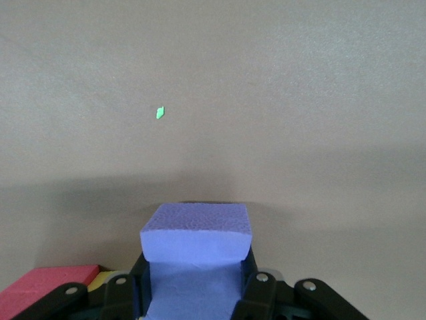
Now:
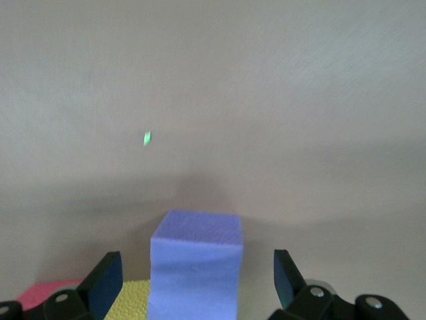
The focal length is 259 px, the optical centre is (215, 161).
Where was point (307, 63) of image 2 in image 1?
[344, 33]
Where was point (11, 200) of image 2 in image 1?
[10, 177]
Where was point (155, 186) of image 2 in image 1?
[167, 167]
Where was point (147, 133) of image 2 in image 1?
[160, 109]
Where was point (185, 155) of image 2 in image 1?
[202, 133]
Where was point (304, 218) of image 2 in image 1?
[330, 209]
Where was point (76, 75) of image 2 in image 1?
[85, 40]
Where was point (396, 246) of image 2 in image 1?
out of view
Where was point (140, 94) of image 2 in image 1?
[154, 64]
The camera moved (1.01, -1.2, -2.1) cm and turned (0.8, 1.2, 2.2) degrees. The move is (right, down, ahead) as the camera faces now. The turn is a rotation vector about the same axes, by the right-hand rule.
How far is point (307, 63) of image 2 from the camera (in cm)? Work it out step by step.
Match in image 1: (344, 33)
Lens distortion: small
Corrected for the turn = (344, 33) rotated by (-0.8, -1.2, -2.2) degrees = (332, 34)
Shift in y = 34 - 63 = -29 px
Pixels from centre = 34 - 161 = -127 px
Depth = (focal length * move down - pixels from centre * move ahead) / shift = (259 * (-1.2) - (-127) * (-2.1)) / (-29) = (-310.8 - 266.7) / (-29) = -577.5 / (-29) = 19.9 cm
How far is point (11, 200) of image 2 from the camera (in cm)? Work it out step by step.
Match in image 1: (10, 177)
Lens distortion: small
Corrected for the turn = (10, 177) rotated by (-0.8, -1.2, -2.2) degrees = (2, 189)
Shift in y = 189 - 200 = -11 px
Pixels from centre = 189 - 161 = 28 px
Depth = (focal length * move down - pixels from centre * move ahead) / shift = (259 * (-1.2) - 28 * (-2.1)) / (-11) = (-310.8 - (-58.8)) / (-11) = -252 / (-11) = 22.9 cm
